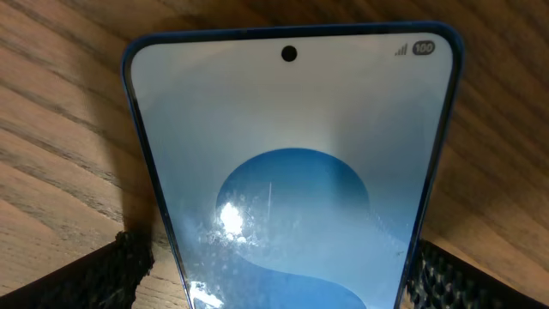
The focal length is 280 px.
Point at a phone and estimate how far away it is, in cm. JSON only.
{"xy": [290, 116], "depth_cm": 7.2}
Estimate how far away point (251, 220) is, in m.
0.09
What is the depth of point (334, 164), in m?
0.08
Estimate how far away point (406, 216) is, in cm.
8.6
